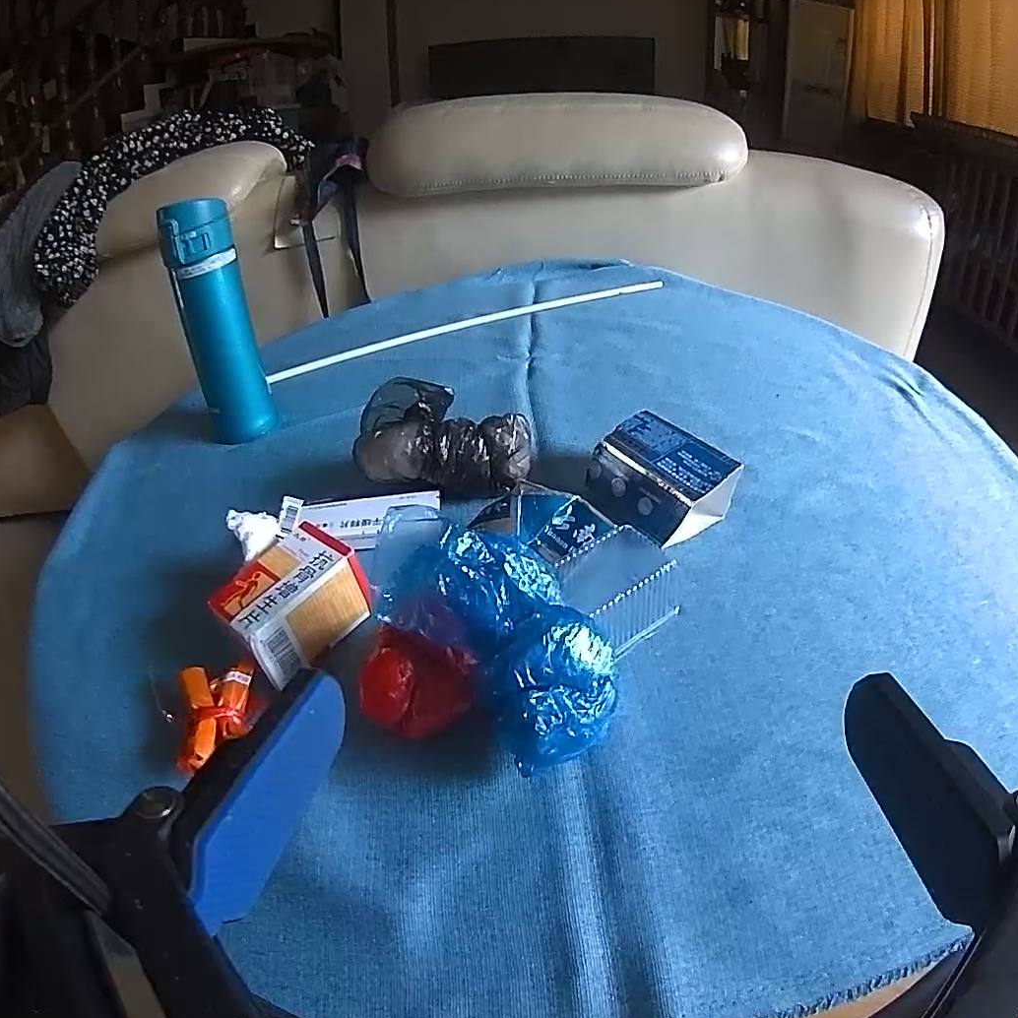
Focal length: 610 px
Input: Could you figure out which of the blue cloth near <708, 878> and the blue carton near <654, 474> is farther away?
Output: The blue carton
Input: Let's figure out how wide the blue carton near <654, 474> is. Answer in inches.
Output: Approximately 3.8 in
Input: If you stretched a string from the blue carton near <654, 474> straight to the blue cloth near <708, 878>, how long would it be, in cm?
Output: Approximately 24.3 cm
